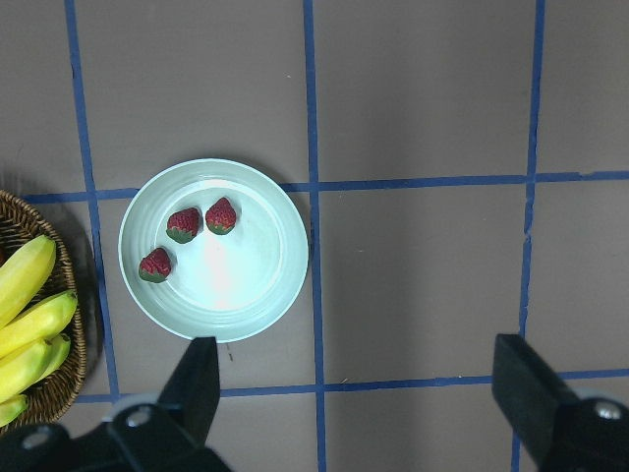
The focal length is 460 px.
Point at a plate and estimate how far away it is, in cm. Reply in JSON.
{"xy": [259, 266], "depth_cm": 50.8}
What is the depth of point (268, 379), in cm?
54.0
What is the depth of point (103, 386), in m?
0.535
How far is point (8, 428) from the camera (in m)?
0.507
